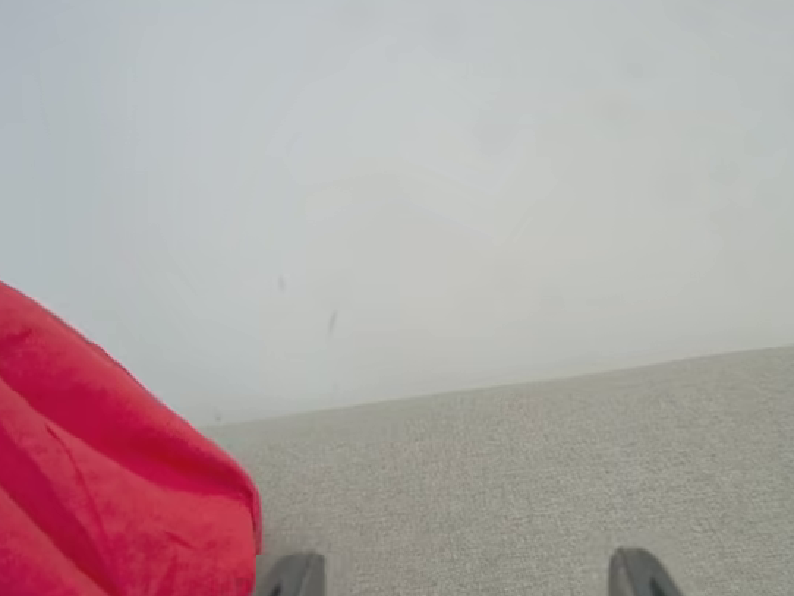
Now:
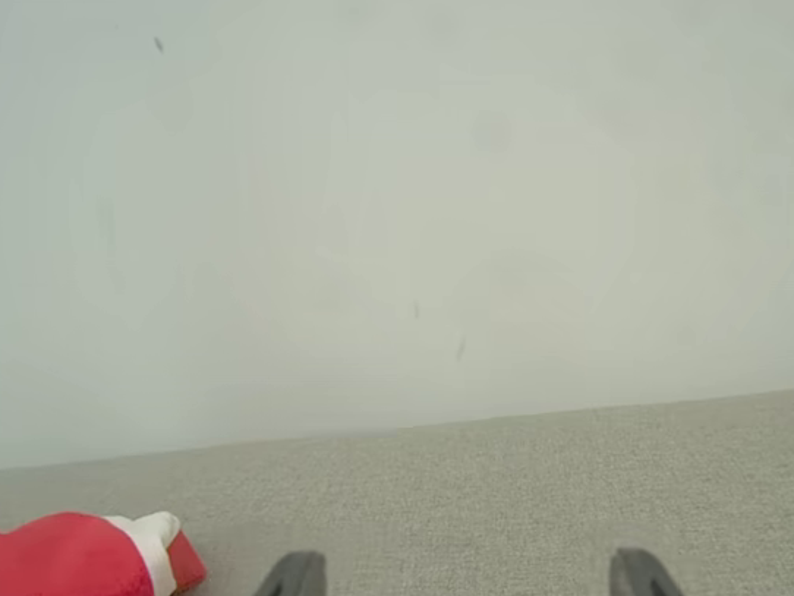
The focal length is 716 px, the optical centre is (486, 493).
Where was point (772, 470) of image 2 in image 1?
[620, 450]
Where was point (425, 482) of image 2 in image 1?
[282, 478]
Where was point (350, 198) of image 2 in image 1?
[202, 180]
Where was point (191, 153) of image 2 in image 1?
[23, 135]
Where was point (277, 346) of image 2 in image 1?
[138, 336]
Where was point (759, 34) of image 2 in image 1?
[606, 9]
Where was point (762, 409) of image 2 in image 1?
[619, 387]
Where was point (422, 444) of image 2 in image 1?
[284, 437]
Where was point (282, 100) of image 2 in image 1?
[118, 78]
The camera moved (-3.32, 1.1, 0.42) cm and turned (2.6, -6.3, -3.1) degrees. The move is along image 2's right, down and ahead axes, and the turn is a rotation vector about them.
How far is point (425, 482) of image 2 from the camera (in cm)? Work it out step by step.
Same point in image 1: (282, 478)
Lens distortion: small
With the camera's turn undone = (282, 478) rotated by (-2.6, 6.3, 3.1) degrees = (365, 502)
Disparity in x = 365 - 425 = -60 px
Pixels from centre = 365 - 486 = -121 px
Depth = (focal length · move right - pixels from centre · move ahead) / disparity = (716 · (-3.32) - (-121) · 0.42) / (-60) = (-2377.12 - (-50.82)) / (-60) = -2326.3 / (-60) = 38.8 cm
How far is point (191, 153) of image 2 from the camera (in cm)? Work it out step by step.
Same point in image 1: (23, 135)
Lens distortion: too large to triangulate
Depth by eye ≈ 51.6 cm
